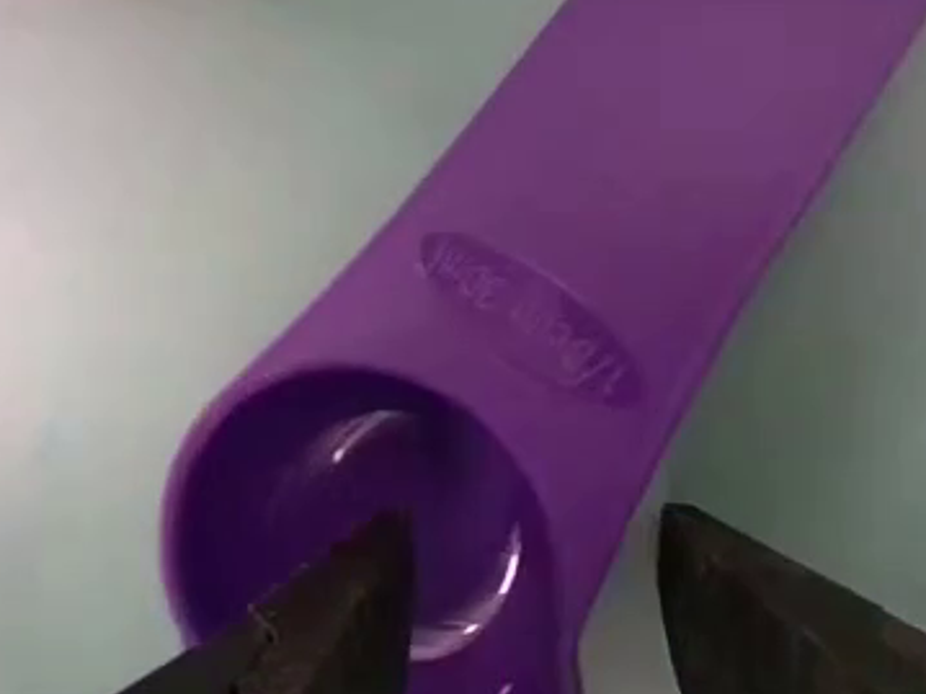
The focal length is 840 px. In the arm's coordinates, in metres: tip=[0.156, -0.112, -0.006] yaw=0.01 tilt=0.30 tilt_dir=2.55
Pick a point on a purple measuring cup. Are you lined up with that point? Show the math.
Purple measuring cup: pixel (481, 362)
Going straight down, the gripper lands at: (544, 531)
Offset right in the image ≈ -0.006 m
Offset up in the image ≈ 0.025 m
Image right, in the arm's axes = (cos(yaw), sin(yaw)) = (cos(0.01), sin(0.01)) = (1.000, 0.010)
Image up, in the arm's axes = (-sin(yaw), cos(yaw)) = (-0.010, 1.000)
Move = offset right × image right + offset up × image up = -0.006 × (1.000, 0.010) + 0.025 × (-0.010, 1.000) = (-0.006, 0.025) m
Goal = tip + move = (0.156, -0.112) + (-0.006, 0.025) = (0.150, -0.087) m
Distance to move = √((-0.006)² + 0.025²) = 0.026 m
Lined up (within 0.02 m)? 0.026 ≥ 0.02, so no
